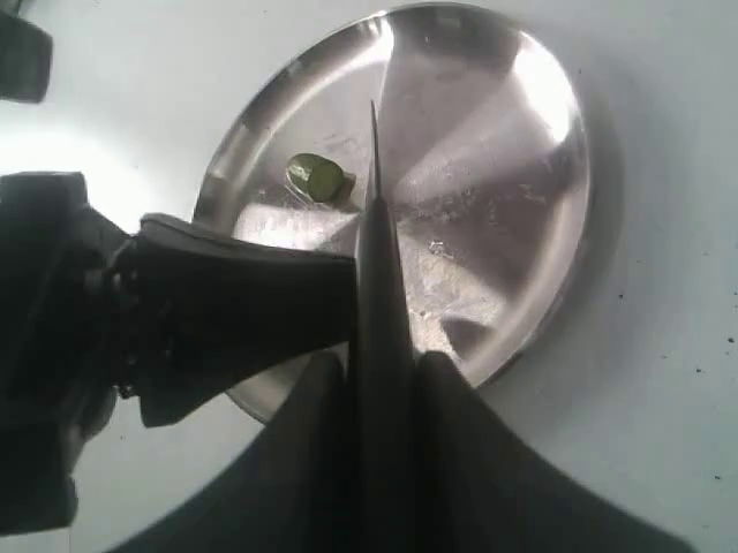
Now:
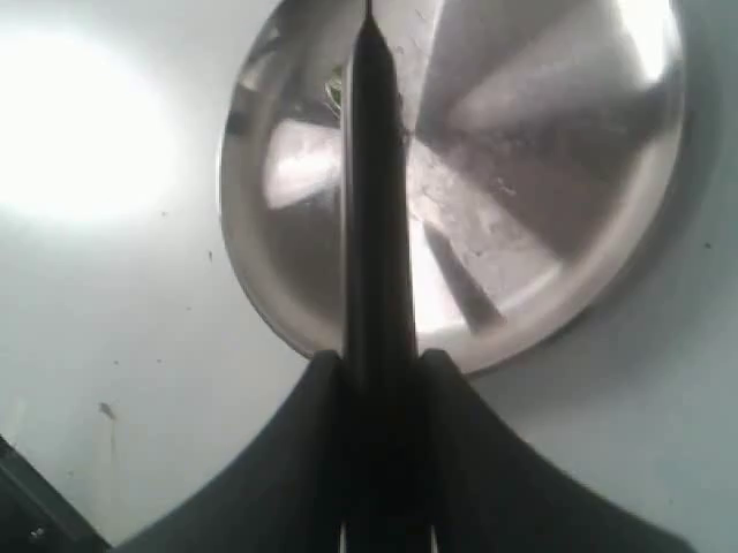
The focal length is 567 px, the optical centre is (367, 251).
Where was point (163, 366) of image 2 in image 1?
[131, 445]
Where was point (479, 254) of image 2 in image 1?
[422, 314]
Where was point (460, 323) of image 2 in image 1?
hidden
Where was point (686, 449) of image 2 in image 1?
[617, 485]
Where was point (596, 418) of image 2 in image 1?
hidden
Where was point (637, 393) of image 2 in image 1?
[569, 434]
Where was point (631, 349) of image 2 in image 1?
[561, 392]
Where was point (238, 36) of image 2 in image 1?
[210, 132]
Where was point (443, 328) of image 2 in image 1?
hidden
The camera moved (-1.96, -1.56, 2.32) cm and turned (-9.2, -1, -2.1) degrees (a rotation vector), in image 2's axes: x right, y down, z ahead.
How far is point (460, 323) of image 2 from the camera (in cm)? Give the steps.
Match in image 1: hidden, so can't triangulate
Depth ~ 27.0 cm
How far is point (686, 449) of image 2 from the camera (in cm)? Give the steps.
Match in image 1: (617, 485)
Lens distortion: small
With the camera's turn undone = (617, 485) rotated by (9.2, 1, 2.1) degrees = (609, 394)
Shift in x = 609 - 686 = -77 px
Pixels from centre = 609 - 367 = 242 px
Depth = (focal length * move right - pixels from centre * move ahead) / shift = (567 * (-1.96) - 242 * 2.32) / (-77) = (-1111.32 - 561.44) / (-77) = -1672.76 / (-77) = 21.7 cm
